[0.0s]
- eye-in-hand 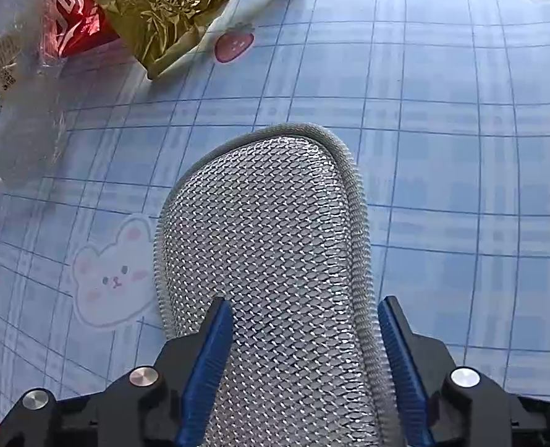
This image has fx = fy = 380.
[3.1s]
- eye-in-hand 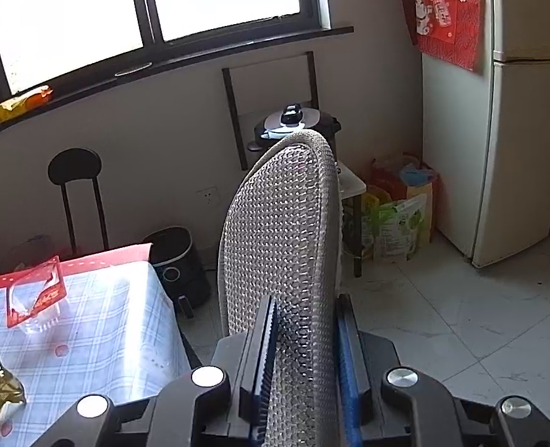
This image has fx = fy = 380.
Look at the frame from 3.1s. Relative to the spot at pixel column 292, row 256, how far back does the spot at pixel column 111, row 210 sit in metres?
Approximately 1.394 metres.
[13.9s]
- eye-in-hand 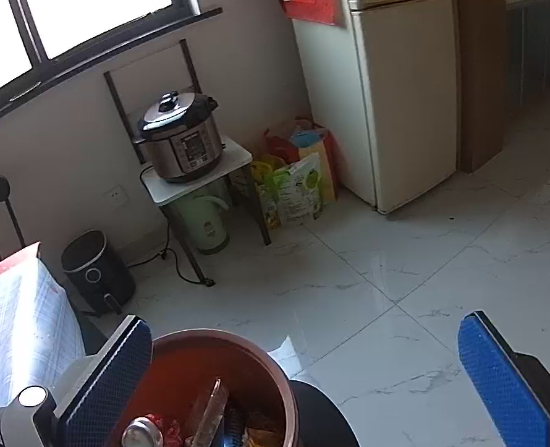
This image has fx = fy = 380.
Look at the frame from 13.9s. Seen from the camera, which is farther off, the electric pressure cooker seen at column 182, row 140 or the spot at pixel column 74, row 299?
That would be the spot at pixel column 74, row 299.
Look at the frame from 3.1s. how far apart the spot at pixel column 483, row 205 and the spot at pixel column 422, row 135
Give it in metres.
roughly 0.570 metres
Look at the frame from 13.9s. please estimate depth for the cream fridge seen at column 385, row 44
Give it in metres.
It's 1.144 metres away.
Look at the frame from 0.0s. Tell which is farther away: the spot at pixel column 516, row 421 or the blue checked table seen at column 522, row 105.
I'd go with the blue checked table seen at column 522, row 105.
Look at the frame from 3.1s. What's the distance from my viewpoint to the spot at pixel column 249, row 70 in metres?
The depth is 1.388 metres.
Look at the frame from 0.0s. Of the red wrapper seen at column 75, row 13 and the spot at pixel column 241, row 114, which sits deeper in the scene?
The red wrapper seen at column 75, row 13, by depth.
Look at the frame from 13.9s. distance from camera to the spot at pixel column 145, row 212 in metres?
Looks like 1.721 metres.
